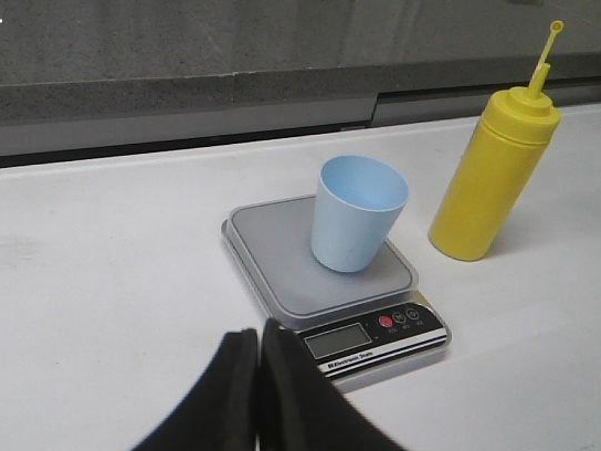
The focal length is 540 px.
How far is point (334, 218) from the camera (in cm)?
43.6
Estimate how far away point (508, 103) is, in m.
0.48
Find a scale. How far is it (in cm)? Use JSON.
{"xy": [369, 328], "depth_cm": 45.7}
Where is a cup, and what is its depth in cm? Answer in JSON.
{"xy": [361, 193], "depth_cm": 48.0}
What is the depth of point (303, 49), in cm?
68.3
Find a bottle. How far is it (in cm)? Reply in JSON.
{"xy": [518, 122], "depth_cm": 46.6}
